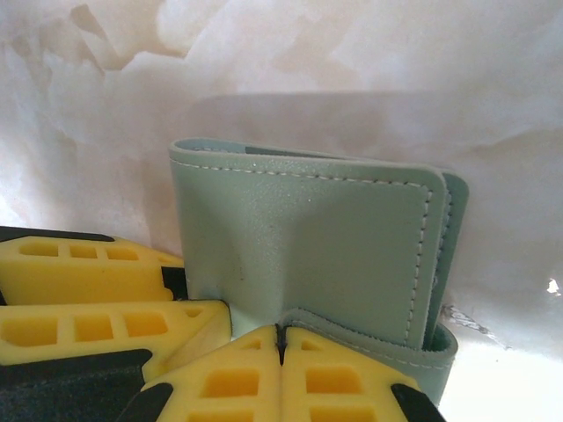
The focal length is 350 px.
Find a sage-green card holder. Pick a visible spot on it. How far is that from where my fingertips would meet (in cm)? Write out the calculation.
Where the fingertips would meet: pixel (284, 345), depth ≈ 9.3 cm
Sage-green card holder: pixel (335, 246), depth ≈ 7.9 cm
Ahead = object depth − fingertip depth = 7.9 − 9.3 = -1.4 cm
Right of the fingertips ≈ 1.2 cm
Down from the fingertips ≈ -2.8 cm
Total distance = √(ahead² + right² + down²) = √((-1.4)² + 1.2² + (-2.8)²) = 3.4 cm
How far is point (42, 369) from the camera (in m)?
0.06
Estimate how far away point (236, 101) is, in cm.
9.7
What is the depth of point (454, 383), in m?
0.10
